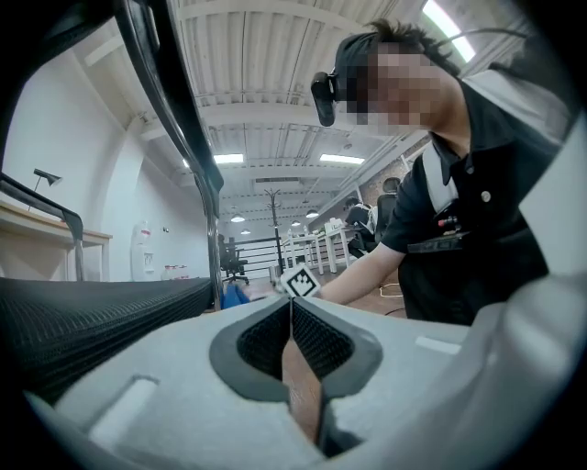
Question: Which one's nearer, the spot at 307,237 or the spot at 294,194?
Answer: I'd say the spot at 307,237.

Question: What's the camera's distance to the spot at 256,144?
Answer: About 2.91 m.

Question: How distant is the spot at 256,144 from the spot at 292,171?
Answer: Straight line: 1.36 m.

